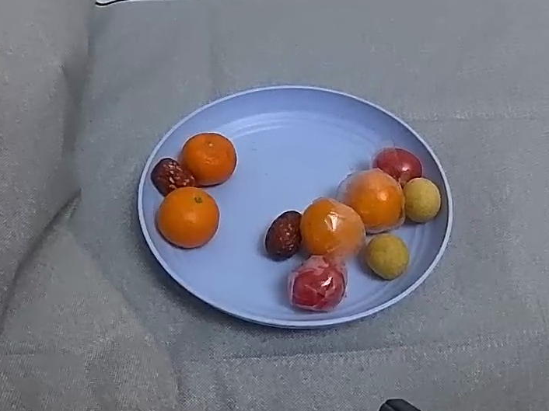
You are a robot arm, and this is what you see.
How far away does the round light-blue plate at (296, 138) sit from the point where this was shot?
395 millimeters

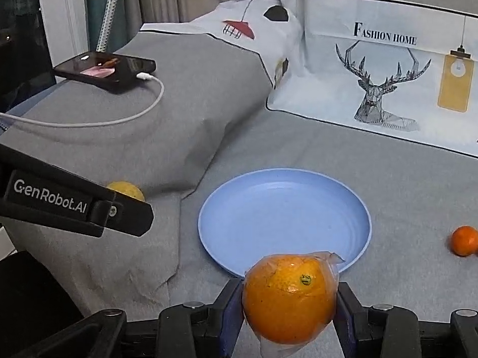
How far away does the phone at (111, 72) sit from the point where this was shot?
420 millimeters

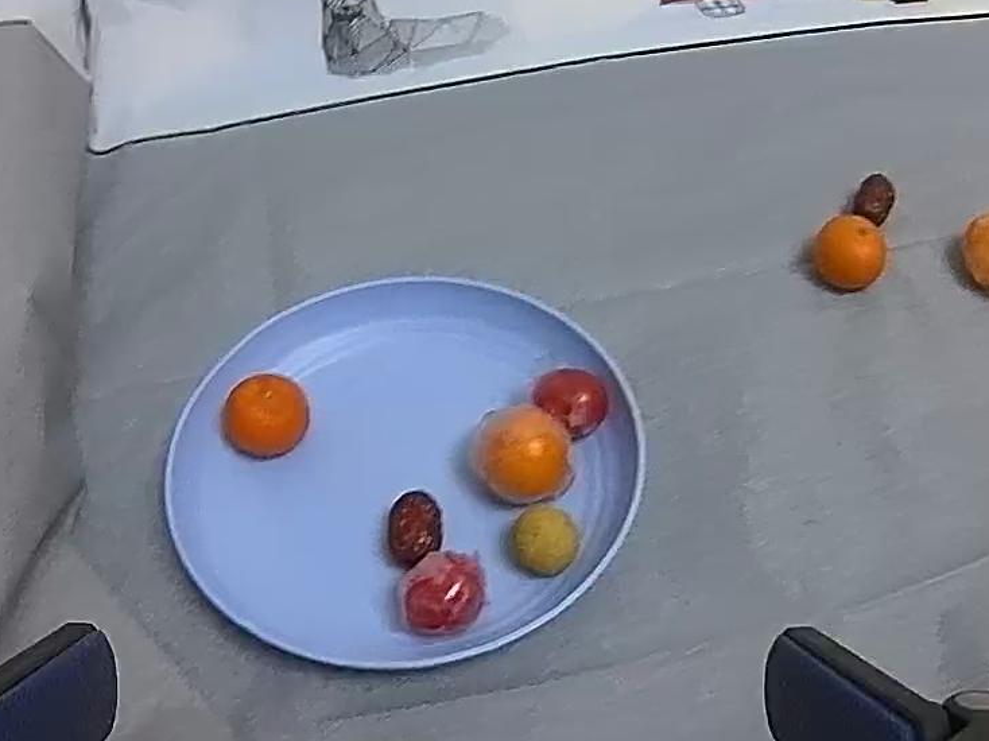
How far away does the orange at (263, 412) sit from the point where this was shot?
421 millimeters

